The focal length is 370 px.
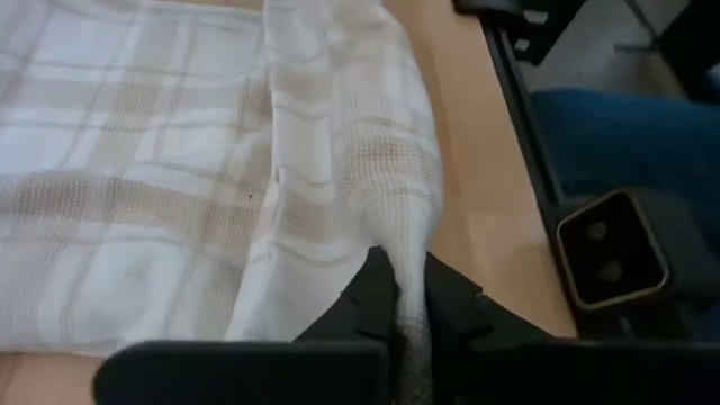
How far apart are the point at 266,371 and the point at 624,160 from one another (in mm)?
654

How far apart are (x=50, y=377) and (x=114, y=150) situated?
3.69 inches

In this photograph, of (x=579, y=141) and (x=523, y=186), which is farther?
(x=579, y=141)

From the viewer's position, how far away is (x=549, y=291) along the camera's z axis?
6.85 inches

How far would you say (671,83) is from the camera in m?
1.763

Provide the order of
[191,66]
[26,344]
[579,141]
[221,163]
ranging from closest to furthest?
[26,344] → [221,163] → [191,66] → [579,141]

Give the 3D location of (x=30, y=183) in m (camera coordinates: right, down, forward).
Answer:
(-0.131, -0.009, 0.143)

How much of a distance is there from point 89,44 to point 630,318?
292mm

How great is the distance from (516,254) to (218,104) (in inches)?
6.63

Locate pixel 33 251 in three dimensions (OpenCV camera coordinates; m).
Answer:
(-0.123, 0.016, 0.134)

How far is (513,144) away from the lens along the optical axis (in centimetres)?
22.0

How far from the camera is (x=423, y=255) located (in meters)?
0.093

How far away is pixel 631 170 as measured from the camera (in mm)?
544

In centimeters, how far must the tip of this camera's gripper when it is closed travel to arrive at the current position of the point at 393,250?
1.7

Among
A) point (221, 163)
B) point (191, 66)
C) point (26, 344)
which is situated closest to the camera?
point (26, 344)

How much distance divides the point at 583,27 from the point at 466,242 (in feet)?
7.411

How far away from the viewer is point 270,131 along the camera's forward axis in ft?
0.583

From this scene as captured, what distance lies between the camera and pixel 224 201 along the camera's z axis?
15.5 centimetres

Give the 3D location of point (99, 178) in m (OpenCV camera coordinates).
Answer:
(-0.109, -0.012, 0.149)

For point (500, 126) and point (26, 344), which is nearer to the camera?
point (26, 344)

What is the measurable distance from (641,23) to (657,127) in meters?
2.078

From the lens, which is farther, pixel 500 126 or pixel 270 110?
pixel 500 126

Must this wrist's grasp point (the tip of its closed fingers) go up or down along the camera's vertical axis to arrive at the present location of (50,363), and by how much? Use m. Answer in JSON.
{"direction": "down", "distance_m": 0.035}

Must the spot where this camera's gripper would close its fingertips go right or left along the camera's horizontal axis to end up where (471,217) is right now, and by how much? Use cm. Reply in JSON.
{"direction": "right", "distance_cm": 4.6}

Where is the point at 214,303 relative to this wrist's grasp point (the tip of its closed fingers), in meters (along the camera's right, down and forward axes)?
(-0.066, 0.017, 0.026)

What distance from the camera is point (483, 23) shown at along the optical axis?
0.281 m

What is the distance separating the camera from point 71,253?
0.136 meters
